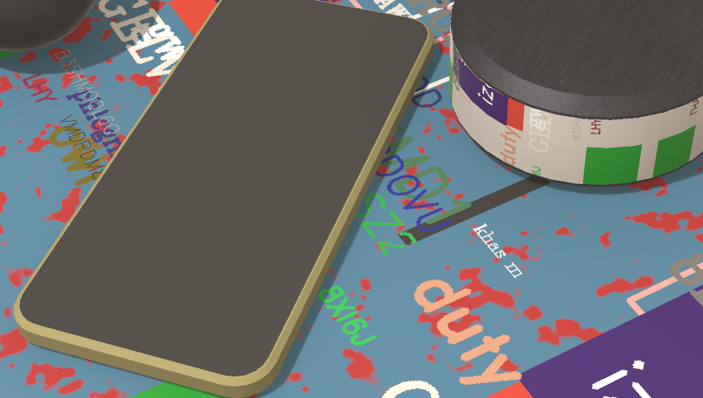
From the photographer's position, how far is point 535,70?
38.3cm

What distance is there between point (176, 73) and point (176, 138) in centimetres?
3.0

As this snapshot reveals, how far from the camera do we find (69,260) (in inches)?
14.79

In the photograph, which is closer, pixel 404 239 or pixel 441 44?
pixel 404 239

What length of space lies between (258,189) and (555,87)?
0.292 ft

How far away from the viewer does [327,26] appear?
1.456ft

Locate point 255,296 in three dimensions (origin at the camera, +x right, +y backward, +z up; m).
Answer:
(-0.026, -0.364, -0.026)

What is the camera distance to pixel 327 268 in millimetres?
377

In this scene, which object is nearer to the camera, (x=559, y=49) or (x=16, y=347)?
(x=16, y=347)

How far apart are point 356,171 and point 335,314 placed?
0.048 metres

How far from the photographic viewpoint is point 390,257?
15.08 inches

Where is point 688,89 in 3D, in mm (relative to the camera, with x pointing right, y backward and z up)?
(93, -378, 30)

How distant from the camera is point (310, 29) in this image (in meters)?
0.443

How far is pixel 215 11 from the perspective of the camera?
45.2cm

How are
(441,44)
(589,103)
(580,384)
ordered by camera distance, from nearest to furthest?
(580,384) < (589,103) < (441,44)

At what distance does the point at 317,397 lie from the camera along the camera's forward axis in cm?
35.0

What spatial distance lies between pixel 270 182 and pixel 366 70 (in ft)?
0.184

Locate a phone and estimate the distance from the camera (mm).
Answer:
(230, 196), 391 mm
